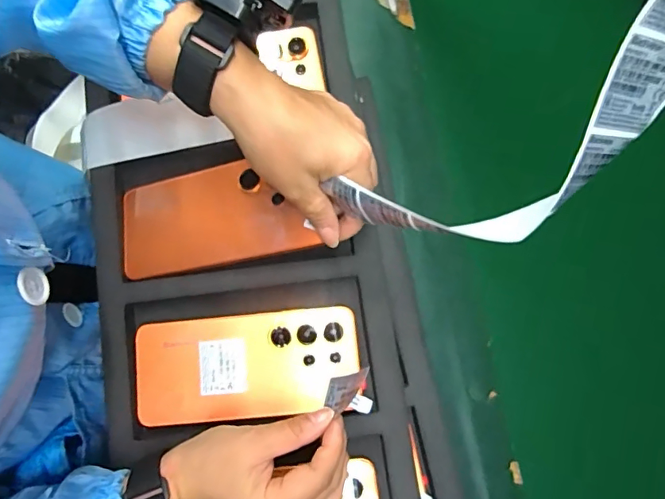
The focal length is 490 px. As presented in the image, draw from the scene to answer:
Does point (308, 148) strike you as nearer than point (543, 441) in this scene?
Yes

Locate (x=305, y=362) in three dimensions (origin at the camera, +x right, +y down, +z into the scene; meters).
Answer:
(-0.021, 0.086, 0.367)

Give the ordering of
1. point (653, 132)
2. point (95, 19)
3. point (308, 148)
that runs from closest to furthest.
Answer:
point (95, 19)
point (308, 148)
point (653, 132)

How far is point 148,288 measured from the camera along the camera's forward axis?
36.4cm

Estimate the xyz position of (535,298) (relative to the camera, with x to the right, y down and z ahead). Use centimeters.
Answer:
(21.1, 5.2, 52.7)

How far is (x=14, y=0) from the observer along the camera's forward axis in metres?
0.23

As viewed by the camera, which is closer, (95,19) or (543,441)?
(95,19)

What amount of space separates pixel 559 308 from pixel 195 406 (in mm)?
383

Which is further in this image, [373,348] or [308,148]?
[373,348]

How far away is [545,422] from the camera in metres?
0.51

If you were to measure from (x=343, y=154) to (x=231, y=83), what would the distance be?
0.07m

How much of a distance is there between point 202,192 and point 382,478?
252 mm

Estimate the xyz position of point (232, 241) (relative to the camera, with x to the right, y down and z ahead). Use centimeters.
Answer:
(-7.4, -0.6, 35.2)

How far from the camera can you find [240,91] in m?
0.26

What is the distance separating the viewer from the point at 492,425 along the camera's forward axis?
0.51 metres

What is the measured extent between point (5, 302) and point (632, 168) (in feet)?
1.75

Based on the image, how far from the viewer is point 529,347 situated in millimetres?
526

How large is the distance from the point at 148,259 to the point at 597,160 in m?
0.30

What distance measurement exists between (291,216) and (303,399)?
137mm

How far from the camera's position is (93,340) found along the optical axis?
0.37 metres

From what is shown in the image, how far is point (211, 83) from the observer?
0.851ft

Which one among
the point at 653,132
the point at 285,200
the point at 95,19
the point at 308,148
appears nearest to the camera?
the point at 95,19

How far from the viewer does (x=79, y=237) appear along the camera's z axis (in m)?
0.40
